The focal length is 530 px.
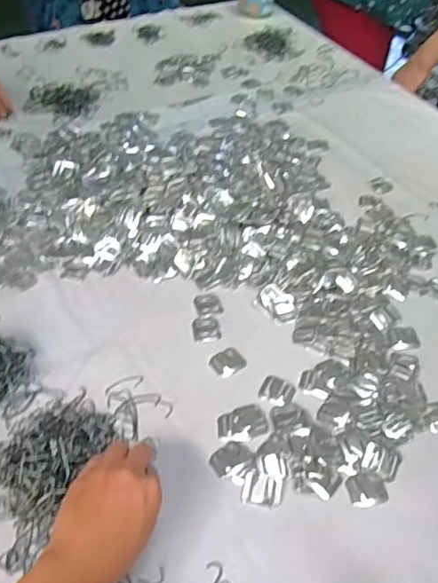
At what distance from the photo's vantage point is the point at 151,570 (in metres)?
0.440

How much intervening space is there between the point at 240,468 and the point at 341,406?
12.4 cm

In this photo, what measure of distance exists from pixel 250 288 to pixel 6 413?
310mm

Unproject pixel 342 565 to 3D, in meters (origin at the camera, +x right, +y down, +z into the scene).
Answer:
(0.106, 0.235, 0.440)

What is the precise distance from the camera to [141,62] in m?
1.097

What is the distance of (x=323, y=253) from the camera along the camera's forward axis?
678 millimetres

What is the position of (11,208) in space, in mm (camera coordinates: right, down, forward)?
(-290, -115, 751)

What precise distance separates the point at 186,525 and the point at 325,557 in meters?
0.125

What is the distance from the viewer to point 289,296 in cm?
64.3

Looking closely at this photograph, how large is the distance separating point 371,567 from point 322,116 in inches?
30.47

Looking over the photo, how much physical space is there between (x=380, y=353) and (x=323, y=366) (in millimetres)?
71

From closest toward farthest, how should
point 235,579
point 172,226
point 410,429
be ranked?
point 235,579 < point 410,429 < point 172,226

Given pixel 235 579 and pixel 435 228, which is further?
pixel 435 228

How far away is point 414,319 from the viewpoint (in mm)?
637

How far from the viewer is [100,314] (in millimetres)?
641

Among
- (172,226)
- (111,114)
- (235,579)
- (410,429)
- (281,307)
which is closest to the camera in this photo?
(235,579)

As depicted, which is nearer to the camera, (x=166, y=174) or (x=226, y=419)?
(x=226, y=419)

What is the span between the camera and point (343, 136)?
923 mm

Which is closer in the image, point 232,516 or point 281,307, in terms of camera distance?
point 232,516

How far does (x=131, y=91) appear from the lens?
1017 mm

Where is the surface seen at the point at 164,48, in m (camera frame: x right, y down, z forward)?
(-0.116, -0.525, 1.153)

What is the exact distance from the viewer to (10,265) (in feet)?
2.254

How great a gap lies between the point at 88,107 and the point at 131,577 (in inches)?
31.52
